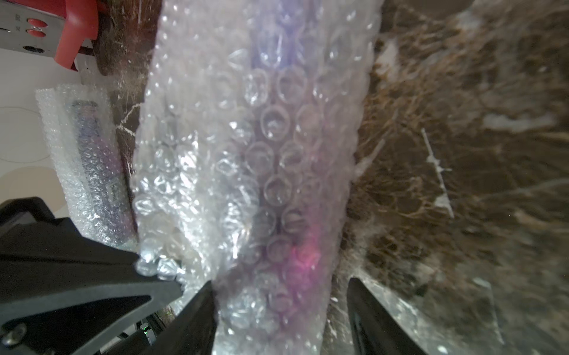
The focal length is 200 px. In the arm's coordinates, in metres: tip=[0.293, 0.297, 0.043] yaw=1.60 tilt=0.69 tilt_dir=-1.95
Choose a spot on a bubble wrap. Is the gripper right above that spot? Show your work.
Bubble wrap: pixel (74, 106)
Spot straight below the gripper: (318, 256)
Error right in the image ~ -0.337 m
Error up in the image ~ 0.097 m
Image right, in the arm's axes = (cos(yaw), sin(yaw)) = (cos(1.60), sin(1.60)) = (-0.029, 1.000)
Image up, in the arm's axes = (-sin(yaw), cos(yaw)) = (-1.000, -0.029)
Move = error right * image right + error up * image up = -0.337 * (-0.029, 1.000) + 0.097 * (-1.000, -0.029) = (-0.087, -0.340) m
Target = tip + move = (0.293, 0.297) + (-0.087, -0.340) = (0.206, -0.043) m
Length of the move = sqrt((-0.087)**2 + (-0.340)**2) = 0.351 m
Lined up (within 0.02 m)? 0.351 >= 0.02, so no
